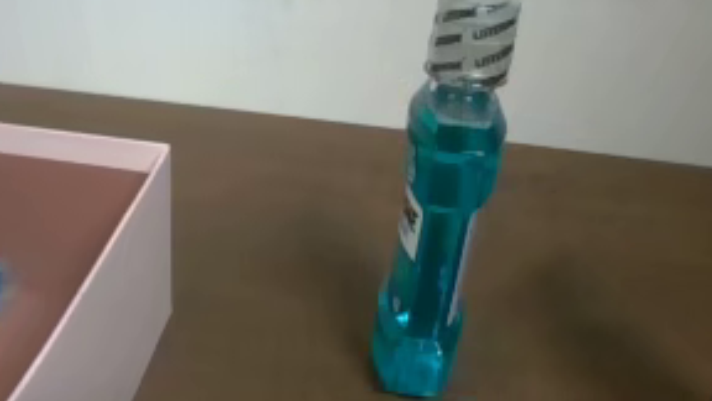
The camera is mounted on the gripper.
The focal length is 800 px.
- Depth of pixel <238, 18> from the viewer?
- ~596 mm
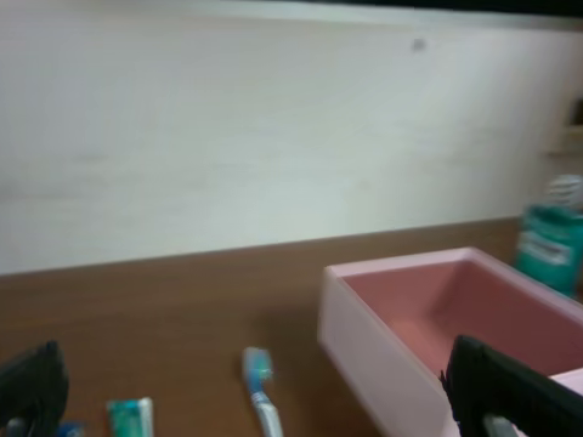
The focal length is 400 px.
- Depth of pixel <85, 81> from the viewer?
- ~505 mm
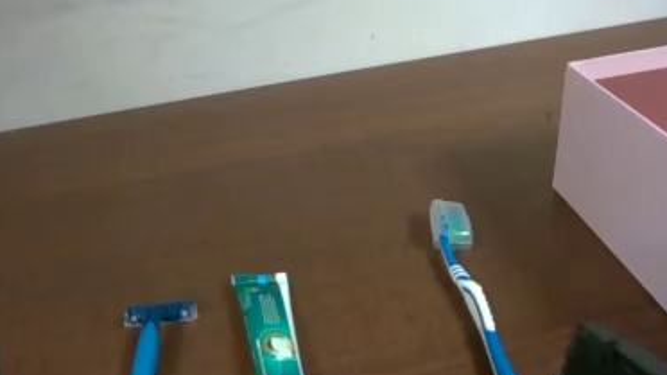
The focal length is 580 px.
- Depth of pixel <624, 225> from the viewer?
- ~344 mm
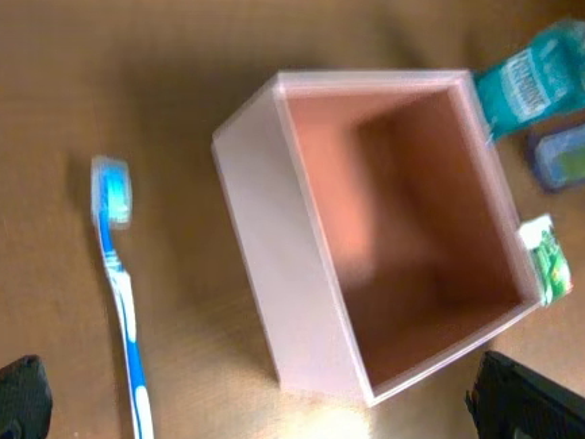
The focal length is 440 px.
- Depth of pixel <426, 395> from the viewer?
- ~385 mm
